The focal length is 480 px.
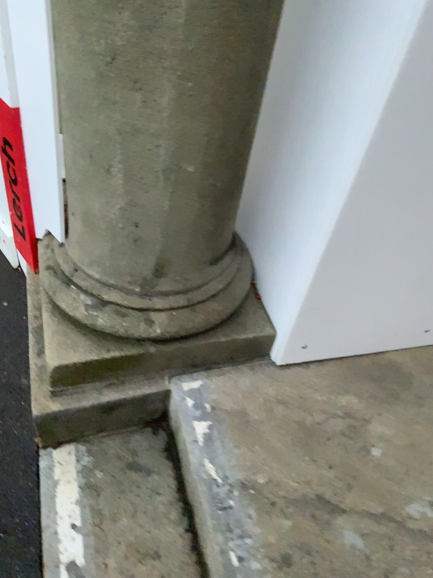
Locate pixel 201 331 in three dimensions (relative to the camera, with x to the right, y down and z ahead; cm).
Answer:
(-4, 12, 120)

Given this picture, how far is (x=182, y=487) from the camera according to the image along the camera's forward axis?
45.9 inches

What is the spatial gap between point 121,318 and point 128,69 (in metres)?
0.55

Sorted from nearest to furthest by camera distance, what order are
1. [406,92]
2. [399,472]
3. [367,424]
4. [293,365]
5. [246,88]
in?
[406,92] → [246,88] → [399,472] → [367,424] → [293,365]

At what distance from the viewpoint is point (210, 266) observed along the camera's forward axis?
3.77 ft

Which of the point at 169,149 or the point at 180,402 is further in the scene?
the point at 180,402

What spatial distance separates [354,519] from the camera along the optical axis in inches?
40.4

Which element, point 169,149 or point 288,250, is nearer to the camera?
point 169,149

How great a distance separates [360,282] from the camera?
1.10 m

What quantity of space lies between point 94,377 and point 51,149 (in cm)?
54

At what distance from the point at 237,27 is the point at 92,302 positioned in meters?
0.65

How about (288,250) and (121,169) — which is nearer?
(121,169)

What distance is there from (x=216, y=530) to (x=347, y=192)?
0.72m

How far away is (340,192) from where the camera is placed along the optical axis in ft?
3.05

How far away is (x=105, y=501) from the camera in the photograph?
1.13 m

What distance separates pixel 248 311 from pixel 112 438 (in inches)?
19.0

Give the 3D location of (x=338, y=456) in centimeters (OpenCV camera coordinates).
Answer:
(29, 41, 113)

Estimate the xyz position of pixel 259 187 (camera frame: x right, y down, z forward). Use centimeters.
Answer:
(12, -25, 127)

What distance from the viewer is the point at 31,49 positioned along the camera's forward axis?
94 centimetres

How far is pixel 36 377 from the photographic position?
3.74 feet

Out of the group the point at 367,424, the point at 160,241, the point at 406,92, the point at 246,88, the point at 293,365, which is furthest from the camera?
the point at 293,365

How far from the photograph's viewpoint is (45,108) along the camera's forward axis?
99cm

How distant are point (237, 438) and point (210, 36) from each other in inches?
33.3
